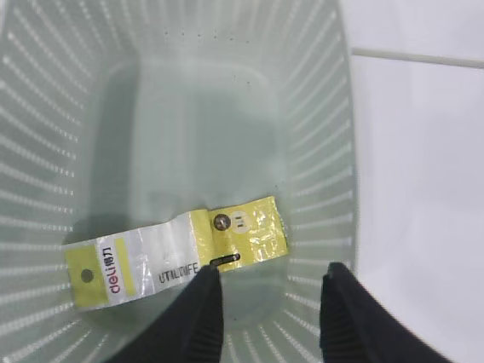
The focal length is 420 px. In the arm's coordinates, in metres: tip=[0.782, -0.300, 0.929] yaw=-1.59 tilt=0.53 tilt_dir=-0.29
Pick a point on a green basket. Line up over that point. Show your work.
Green basket: pixel (315, 102)
Spot straight below the gripper: (231, 248)
Offset right in the image ≈ 0.041 m
Offset up in the image ≈ 0.081 m
Image right, in the arm's axes = (cos(yaw), sin(yaw)) = (cos(-1.59), sin(-1.59)) = (-0.019, -1.000)
Image up, in the arm's axes = (-sin(yaw), cos(yaw)) = (1.000, -0.019)
Move = offset right · image right + offset up · image up = 0.041 · (-0.019, -1.000) + 0.081 · (1.000, -0.019) = (0.080, -0.043) m
Goal = tip + move = (0.782, -0.300) + (0.080, -0.043) = (0.862, -0.343) m
Length of the move = √(0.080² + (-0.043)²) = 0.091 m
Already lined up (within 0.02 m)? 0.091 ≥ 0.02, so no
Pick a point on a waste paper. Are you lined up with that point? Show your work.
Waste paper: pixel (171, 250)
Spot straight below the gripper: (231, 248)
Offset right in the image ≈ -0.036 m
Offset up in the image ≈ 0.000 m
Image right, in the arm's axes = (cos(yaw), sin(yaw)) = (cos(-1.59), sin(-1.59)) = (-0.019, -1.000)
Image up, in the arm's axes = (-sin(yaw), cos(yaw)) = (1.000, -0.019)
Move = offset right · image right + offset up · image up = -0.036 · (-0.019, -1.000) + 0.000 · (1.000, -0.019) = (0.001, 0.036) m
Goal = tip + move = (0.782, -0.300) + (0.001, 0.036) = (0.783, -0.264) m
Length of the move = √(0.001² + 0.036²) = 0.036 m
Lined up (within 0.02 m)? 0.036 ≥ 0.02, so no
